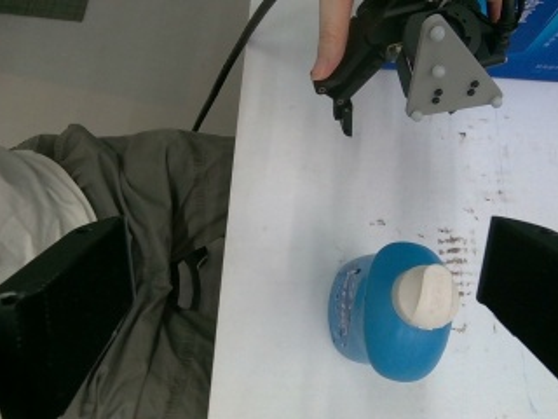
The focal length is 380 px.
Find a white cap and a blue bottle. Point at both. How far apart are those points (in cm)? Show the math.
White cap: at (426, 297), depth ≈ 19.2 cm
Blue bottle: at (394, 299), depth ≈ 20.8 cm
Offset in the image plane ≈ 1.2 cm
Depth offset = 20.8 - 19.2 = 1.6 cm
Distance = sqrt(offset in the image plane^2 + depth offset^2) = sqrt(1.2^2 + 1.6^2) = 2.0 cm
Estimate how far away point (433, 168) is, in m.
0.421
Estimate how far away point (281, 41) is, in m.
0.466
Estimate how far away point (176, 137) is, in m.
0.532
